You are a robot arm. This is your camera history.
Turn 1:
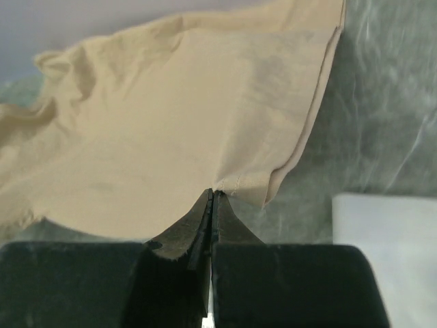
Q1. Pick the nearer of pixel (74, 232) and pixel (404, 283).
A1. pixel (404, 283)

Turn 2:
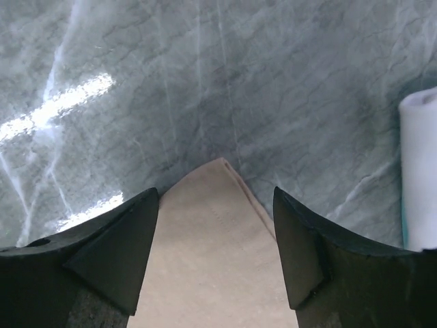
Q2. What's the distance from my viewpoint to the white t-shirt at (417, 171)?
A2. 14.1 cm

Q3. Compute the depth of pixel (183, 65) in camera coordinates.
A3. 13.0 cm

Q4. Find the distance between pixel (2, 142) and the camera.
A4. 13.0 cm

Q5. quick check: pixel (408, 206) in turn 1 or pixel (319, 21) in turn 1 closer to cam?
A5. pixel (408, 206) in turn 1

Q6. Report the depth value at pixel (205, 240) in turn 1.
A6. 8.0 cm

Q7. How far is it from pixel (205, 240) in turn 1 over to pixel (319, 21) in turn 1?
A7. 42.1 cm

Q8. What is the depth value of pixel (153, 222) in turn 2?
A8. 13.9 cm

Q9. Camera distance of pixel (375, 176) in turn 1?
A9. 33.1 cm

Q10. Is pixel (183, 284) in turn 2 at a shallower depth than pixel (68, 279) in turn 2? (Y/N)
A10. N

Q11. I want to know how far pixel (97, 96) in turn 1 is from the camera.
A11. 47.4 cm

